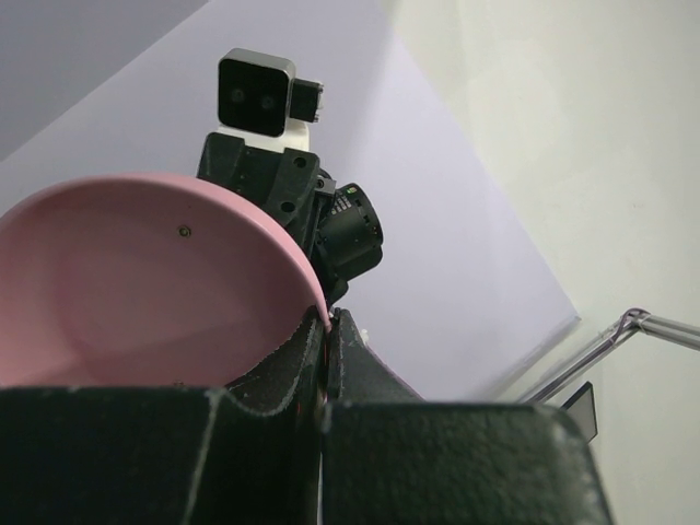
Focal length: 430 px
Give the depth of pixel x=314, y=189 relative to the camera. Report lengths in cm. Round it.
I'd estimate 24 cm.
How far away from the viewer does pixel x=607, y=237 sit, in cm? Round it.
96 cm or so.
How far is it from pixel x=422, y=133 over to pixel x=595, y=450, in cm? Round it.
They're about 83 cm apart.
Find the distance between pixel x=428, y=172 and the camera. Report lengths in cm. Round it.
About 88 cm.
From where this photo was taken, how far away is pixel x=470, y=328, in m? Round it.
0.93 m or so.
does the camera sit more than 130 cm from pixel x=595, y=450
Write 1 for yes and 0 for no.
0
